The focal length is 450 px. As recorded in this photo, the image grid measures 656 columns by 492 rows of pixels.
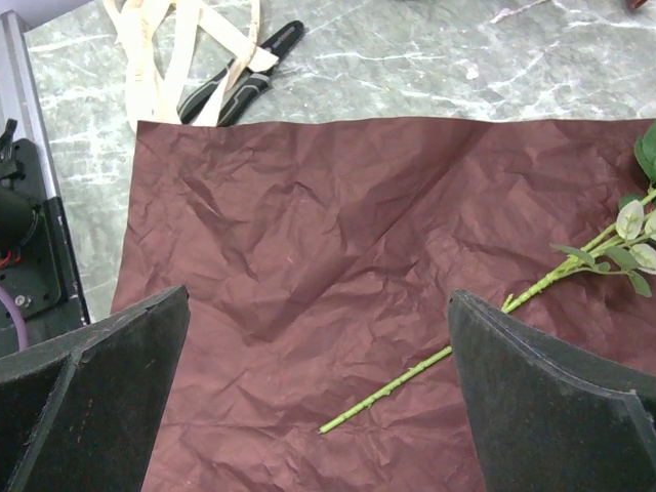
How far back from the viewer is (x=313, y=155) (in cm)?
40.8

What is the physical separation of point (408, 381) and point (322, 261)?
122 mm

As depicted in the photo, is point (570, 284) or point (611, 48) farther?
point (611, 48)

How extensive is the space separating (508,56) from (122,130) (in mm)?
408

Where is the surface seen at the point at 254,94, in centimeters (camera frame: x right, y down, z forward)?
(-7.6, -15.7, 46.1)

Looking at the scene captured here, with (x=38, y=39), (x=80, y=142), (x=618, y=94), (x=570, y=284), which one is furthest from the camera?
(x=38, y=39)

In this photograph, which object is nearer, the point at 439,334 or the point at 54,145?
the point at 439,334

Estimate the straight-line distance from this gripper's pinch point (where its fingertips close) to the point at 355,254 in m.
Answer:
0.238

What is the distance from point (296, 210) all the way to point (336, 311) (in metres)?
0.096

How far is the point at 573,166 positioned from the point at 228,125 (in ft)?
1.078

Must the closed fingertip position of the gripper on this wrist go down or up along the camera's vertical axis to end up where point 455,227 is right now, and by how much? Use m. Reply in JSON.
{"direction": "up", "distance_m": 0.035}

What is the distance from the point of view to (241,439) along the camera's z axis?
0.365 meters

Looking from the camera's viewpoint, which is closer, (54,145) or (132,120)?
(132,120)

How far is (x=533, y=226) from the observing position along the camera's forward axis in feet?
1.247

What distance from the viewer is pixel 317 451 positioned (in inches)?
13.91

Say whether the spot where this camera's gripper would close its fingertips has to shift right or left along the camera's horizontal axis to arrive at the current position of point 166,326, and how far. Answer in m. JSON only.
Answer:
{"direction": "left", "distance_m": 0.044}

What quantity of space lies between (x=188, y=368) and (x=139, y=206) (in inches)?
6.12

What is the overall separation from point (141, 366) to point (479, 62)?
1.422ft

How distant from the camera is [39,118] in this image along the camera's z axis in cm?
50.2

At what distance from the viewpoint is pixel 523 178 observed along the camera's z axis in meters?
0.393

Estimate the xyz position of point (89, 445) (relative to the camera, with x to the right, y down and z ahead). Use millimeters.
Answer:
(-49, 41, 91)

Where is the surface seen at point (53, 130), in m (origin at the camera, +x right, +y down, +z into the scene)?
(-0.307, -0.129, 0.495)

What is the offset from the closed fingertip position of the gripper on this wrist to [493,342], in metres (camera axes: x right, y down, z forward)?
(0.044, 0.005, -0.043)

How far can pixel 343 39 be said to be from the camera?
1.540 feet

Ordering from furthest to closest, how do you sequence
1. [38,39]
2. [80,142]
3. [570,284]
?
[38,39]
[80,142]
[570,284]

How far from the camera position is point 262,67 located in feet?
1.508

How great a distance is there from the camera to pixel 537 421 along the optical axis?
84mm
